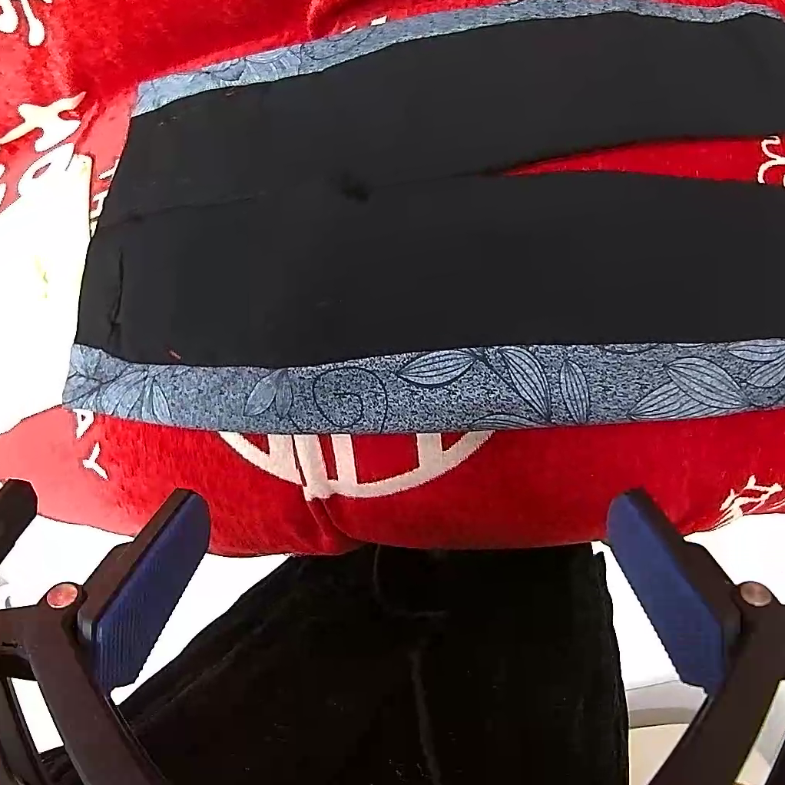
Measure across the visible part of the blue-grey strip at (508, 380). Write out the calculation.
Actual size ≈ 4.9 cm
Opposite edges: (508, 346), (509, 427)
Size in pixels = √((509 − 508)² + (427 − 346)²) = 81 px
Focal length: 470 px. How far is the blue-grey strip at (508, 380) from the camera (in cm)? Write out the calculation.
Distance = focal length × actual size / size in pixels = 470 × 4.9 / 81 = 28.4 cm
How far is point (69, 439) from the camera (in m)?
0.374
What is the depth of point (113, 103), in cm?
41.3
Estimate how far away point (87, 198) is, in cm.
39.0
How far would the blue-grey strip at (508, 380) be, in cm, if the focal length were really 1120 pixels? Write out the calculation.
Distance = focal length × actual size / size in pixels = 1120 × 4.9 / 81 = 67.8 cm
